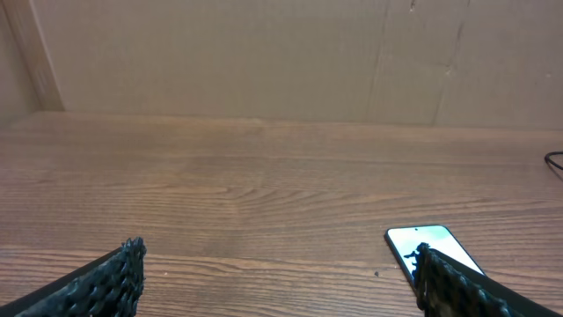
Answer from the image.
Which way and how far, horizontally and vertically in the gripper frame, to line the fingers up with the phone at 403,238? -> Right 13.7 cm; down 14.8 cm.
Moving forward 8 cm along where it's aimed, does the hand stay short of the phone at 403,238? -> Yes.
